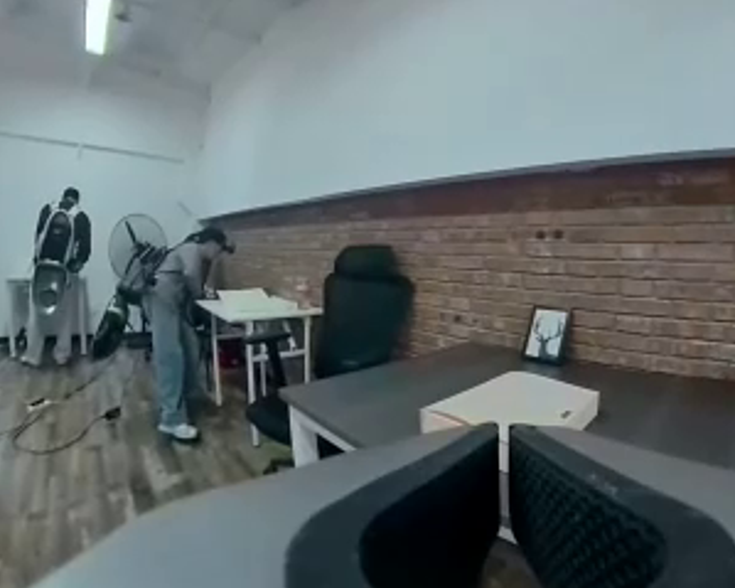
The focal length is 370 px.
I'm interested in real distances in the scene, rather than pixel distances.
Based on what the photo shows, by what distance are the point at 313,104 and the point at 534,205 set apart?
65.57 inches

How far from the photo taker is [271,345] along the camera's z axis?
176.1 centimetres

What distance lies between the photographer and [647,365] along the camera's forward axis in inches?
35.40

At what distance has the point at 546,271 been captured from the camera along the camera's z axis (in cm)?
117.2

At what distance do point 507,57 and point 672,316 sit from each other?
105.1cm

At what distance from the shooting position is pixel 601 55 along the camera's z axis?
2.647 ft

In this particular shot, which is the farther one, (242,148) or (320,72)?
(242,148)

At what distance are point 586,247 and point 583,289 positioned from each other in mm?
142

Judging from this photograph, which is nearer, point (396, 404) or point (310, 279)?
point (396, 404)

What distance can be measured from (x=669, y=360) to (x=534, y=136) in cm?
83.4

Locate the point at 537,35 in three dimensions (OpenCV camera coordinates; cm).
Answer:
(52.1, -88.5, 97.9)

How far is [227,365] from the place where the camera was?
3.618 metres

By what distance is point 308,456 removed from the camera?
0.958m

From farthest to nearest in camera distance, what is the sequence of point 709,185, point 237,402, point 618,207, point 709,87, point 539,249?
point 237,402 → point 539,249 → point 618,207 → point 709,185 → point 709,87

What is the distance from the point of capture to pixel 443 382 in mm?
1014

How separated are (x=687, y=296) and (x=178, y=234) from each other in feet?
16.328

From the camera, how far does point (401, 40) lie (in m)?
1.555

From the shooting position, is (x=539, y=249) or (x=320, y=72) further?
(x=320, y=72)

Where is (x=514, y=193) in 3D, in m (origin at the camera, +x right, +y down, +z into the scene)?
(0.533, -0.375, 1.257)

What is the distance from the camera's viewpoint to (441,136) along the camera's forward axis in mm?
1366

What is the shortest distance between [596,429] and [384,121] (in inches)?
61.03

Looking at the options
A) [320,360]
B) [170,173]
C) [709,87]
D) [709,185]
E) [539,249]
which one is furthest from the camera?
[170,173]

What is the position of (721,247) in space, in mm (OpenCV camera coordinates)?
(947, -107, 697)
